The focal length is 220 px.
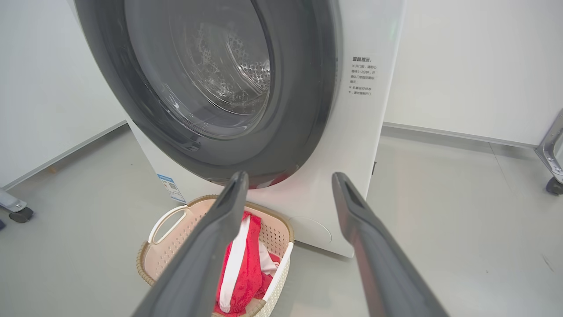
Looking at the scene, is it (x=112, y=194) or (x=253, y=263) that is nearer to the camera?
(x=253, y=263)

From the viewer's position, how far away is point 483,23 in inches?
23.98

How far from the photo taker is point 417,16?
672mm

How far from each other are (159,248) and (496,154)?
1.20 metres

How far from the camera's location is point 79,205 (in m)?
0.78

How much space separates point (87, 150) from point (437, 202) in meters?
1.61

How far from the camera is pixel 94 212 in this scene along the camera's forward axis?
747 millimetres

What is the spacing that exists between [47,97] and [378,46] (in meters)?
1.27

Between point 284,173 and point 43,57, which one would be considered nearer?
point 284,173

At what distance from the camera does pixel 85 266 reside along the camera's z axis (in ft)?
1.90

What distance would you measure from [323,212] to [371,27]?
32.5cm

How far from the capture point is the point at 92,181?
898 millimetres

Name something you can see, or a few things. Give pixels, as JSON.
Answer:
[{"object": "basket", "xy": [167, 220]}]

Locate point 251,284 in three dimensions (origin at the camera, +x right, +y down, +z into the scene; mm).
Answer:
(-59, 220, 434)

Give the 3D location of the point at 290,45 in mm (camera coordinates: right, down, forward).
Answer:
(11, -153, 250)

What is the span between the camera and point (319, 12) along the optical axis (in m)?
0.22

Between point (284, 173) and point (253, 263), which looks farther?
point (253, 263)

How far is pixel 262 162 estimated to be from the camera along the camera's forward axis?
371 mm
